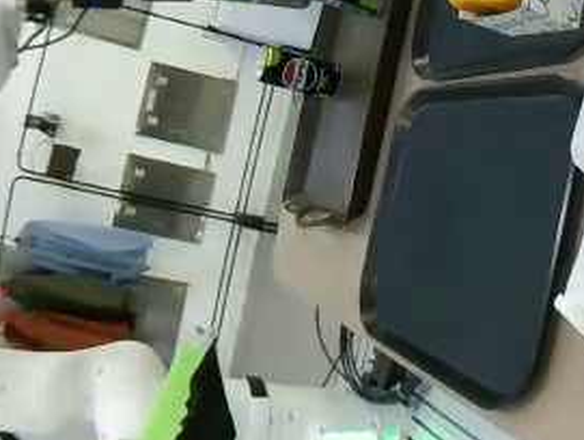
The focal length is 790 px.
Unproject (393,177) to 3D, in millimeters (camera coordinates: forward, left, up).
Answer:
(808, -104, 43)

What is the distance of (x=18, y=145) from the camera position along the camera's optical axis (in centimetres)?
399.1

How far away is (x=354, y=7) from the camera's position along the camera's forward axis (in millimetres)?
931

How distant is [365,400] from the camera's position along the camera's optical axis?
105.3 cm

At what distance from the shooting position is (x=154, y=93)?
4.07 m

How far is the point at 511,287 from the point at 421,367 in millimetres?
148

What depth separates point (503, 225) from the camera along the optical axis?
59.1 centimetres

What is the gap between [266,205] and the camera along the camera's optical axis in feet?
13.81

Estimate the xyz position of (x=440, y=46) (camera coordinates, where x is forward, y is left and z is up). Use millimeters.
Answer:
(745, -144, 169)

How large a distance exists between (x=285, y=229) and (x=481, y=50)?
49.9 cm

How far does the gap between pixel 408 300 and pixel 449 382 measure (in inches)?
4.58

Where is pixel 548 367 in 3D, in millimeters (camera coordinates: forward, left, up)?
(528, -178, -107)

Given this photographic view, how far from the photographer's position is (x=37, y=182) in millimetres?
4007

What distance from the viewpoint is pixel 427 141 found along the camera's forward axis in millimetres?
739

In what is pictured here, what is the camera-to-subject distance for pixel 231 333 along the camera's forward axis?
4.22 meters

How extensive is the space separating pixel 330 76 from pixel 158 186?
127.68 inches
